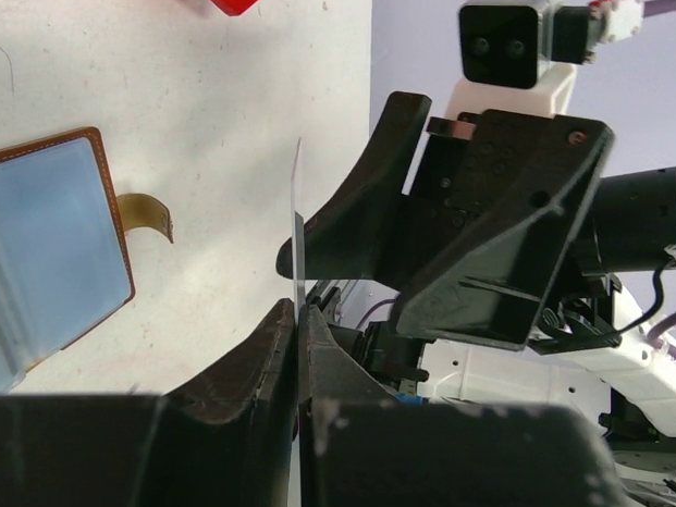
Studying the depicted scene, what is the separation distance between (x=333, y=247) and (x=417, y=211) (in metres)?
0.057

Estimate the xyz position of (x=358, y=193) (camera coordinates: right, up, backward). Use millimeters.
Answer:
(9, 28, -219)

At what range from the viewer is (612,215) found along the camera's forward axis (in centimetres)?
26.3

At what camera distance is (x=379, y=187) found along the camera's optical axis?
0.227 metres

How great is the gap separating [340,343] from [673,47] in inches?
21.18

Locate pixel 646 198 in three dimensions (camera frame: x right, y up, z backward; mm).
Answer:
(163, 29, -257)

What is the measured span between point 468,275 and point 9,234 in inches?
7.67

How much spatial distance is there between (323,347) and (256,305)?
36.0 centimetres

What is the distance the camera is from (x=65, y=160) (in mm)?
220

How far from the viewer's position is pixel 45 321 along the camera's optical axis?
0.218 m

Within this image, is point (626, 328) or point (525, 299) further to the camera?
point (626, 328)

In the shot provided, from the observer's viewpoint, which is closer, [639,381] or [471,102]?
[471,102]

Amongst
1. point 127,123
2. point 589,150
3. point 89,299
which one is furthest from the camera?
point 127,123

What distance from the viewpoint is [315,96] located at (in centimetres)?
51.3

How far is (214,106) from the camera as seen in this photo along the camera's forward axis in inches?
13.40

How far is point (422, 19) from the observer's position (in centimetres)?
66.5

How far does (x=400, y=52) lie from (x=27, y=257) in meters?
0.614

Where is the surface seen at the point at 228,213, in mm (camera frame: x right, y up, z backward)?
(-90, 32, -380)

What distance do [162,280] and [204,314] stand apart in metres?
0.065

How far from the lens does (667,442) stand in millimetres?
439

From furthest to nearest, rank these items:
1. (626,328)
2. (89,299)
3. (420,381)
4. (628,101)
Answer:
1. (628,101)
2. (420,381)
3. (626,328)
4. (89,299)

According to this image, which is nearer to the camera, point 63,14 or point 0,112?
point 0,112

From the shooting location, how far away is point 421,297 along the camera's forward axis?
0.165 metres
